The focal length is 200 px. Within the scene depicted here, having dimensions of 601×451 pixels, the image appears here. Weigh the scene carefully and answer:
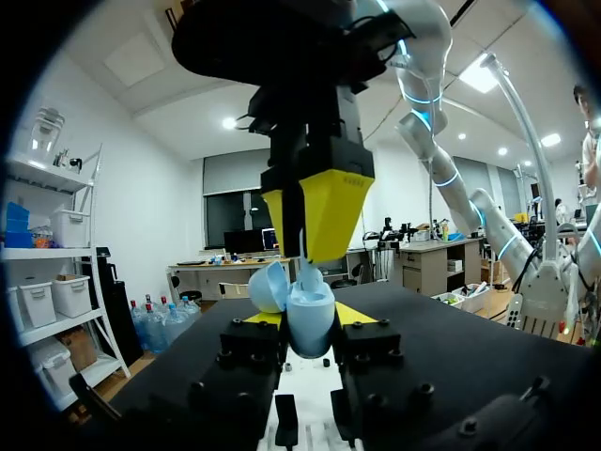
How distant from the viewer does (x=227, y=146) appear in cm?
267.1

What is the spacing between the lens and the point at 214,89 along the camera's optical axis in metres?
1.402

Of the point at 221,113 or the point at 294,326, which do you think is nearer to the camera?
the point at 294,326

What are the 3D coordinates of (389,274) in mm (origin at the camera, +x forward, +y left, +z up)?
(2388, -1036, -592)

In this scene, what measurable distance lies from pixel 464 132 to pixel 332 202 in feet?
12.444

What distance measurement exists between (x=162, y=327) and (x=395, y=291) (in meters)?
1.692

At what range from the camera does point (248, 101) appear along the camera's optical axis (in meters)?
1.736

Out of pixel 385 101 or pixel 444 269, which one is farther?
pixel 385 101

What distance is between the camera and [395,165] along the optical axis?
9.921ft

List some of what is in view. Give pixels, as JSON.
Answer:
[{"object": "light-blue earbud case", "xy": [309, 303]}]

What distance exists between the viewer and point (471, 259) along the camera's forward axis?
1710 mm

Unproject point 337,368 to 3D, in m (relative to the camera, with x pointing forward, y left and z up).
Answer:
(0.245, -0.042, -0.212)

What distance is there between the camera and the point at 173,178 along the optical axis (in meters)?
2.387

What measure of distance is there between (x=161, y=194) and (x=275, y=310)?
2.863 m

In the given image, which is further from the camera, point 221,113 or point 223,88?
point 221,113

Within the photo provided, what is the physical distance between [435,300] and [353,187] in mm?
543

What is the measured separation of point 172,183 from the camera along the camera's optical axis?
2.363m

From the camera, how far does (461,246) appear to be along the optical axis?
1782 mm
